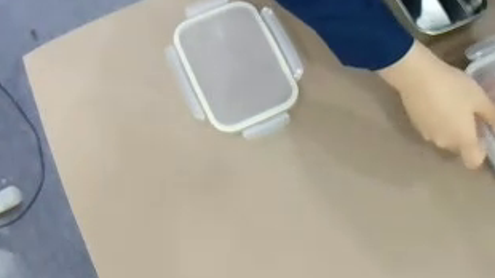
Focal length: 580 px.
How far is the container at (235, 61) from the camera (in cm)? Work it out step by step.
Physical span ~ 16.7 cm
Edges: (182, 90), (292, 43)
Span in pixels = sqrt((292 - 182)**2 + (90 - 43)**2) = 120 px
Distance = focal length * physical span / span in pixels = 580 * 16.7 / 120 = 80.7 cm
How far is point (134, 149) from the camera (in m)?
0.746
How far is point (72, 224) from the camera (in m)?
1.584
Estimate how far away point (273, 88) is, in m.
0.786
